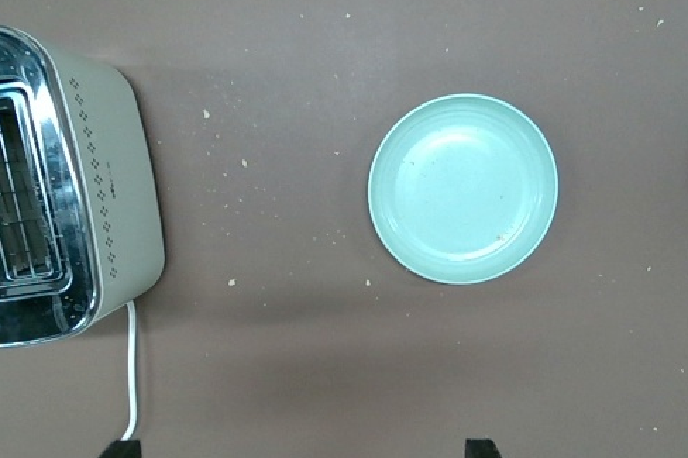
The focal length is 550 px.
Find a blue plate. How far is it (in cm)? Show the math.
Position in the image: (463, 192)
Edge pixels: (395, 257), (531, 121)
Size in the image = sqrt((531 - 395)^2 + (257 - 121)^2) = 192 px
Physical size ≈ 19.8 cm
Distance = focal length * physical size / size in the image = 550 * 19.8 / 192 = 56.7 cm
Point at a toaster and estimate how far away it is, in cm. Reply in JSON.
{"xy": [45, 119], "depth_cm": 40.7}
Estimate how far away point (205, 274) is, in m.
0.611
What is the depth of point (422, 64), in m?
0.572
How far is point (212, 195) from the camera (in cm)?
59.7
